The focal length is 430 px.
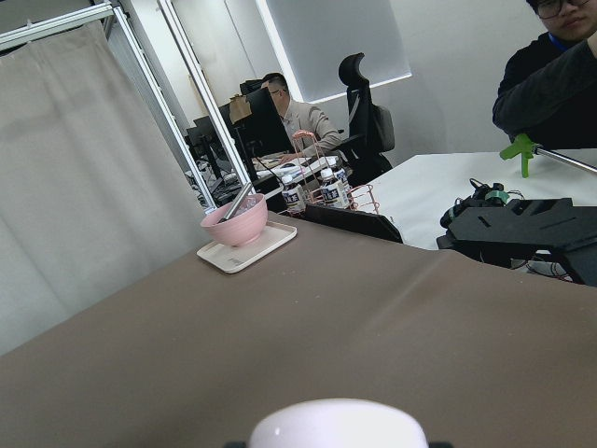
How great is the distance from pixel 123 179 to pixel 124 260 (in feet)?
1.15

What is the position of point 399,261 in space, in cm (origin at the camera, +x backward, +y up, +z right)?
(-79.0, -7.2, 18.3)

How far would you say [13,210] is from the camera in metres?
1.67

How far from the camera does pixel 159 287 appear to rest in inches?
46.74

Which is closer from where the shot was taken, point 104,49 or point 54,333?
point 54,333

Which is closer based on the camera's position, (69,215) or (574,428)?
(574,428)

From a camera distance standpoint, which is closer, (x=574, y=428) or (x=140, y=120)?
(x=574, y=428)

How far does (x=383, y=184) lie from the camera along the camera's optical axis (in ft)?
5.06

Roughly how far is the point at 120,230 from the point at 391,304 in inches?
58.56

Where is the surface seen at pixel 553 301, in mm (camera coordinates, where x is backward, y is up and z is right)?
(-541, -100, 319)

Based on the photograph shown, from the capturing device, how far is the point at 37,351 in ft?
3.60

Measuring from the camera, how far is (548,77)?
90.2 centimetres

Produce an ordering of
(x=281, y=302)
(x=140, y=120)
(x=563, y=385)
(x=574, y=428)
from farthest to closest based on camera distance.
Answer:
(x=140, y=120) > (x=281, y=302) > (x=563, y=385) > (x=574, y=428)

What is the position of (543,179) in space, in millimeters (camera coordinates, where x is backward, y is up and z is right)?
(-1091, 109, 617)

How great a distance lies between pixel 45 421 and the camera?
0.76 meters

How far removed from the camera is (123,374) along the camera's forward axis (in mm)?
812

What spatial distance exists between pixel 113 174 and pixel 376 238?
1.33 meters

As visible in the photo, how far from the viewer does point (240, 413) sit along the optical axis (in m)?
0.58

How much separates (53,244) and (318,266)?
1322 millimetres

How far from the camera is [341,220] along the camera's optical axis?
104.1 centimetres

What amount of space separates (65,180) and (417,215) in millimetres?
1392

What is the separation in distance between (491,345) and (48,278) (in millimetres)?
1739

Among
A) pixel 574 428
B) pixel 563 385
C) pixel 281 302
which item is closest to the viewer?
pixel 574 428
